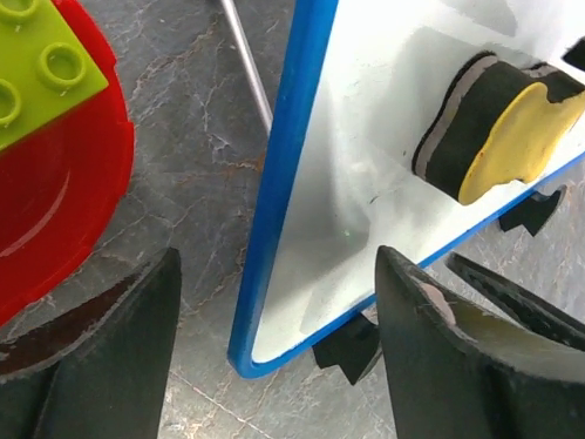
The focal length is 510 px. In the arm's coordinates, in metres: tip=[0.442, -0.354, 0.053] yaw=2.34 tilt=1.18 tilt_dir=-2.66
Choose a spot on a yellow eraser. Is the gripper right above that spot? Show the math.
Yellow eraser: pixel (504, 125)
Where the gripper would land: (275, 259)
Gap right in the picture: about 0.029 m
Gap up in the picture: about 0.030 m
Picture right, in the arm's axes = (cos(yaw), sin(yaw)) = (cos(2.34), sin(2.34)) = (-0.696, 0.718)
Picture up, in the arm's axes = (-sin(yaw), cos(yaw)) = (-0.718, -0.696)
Move = gap right * picture right + gap up * picture up = 0.029 * (-0.696, 0.718) + 0.030 * (-0.718, -0.696) = (-0.042, 0.000) m
Goal = tip + move = (0.442, -0.354) + (-0.042, 0.000) = (0.400, -0.354) m
Distance to move = sqrt((-0.042)^2 + 0.000^2) = 0.042 m
Lined up (within 0.02 m)? 0.042 >= 0.02, so no
